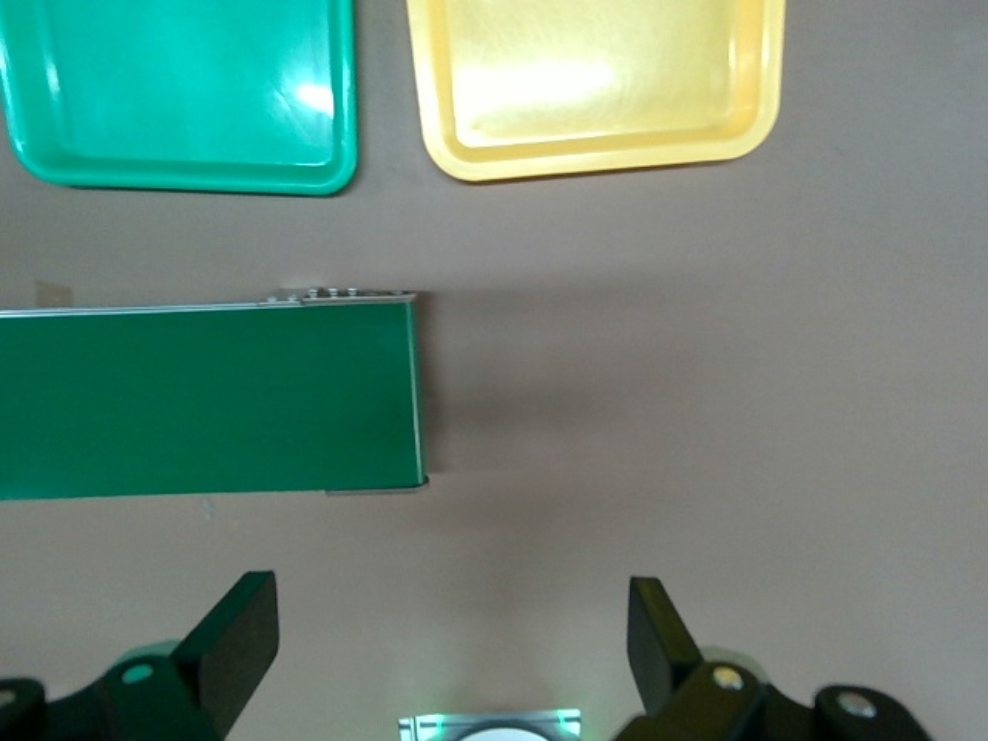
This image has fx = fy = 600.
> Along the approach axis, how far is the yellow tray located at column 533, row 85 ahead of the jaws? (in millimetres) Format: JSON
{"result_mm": 320}
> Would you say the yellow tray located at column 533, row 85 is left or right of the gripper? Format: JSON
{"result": "right"}
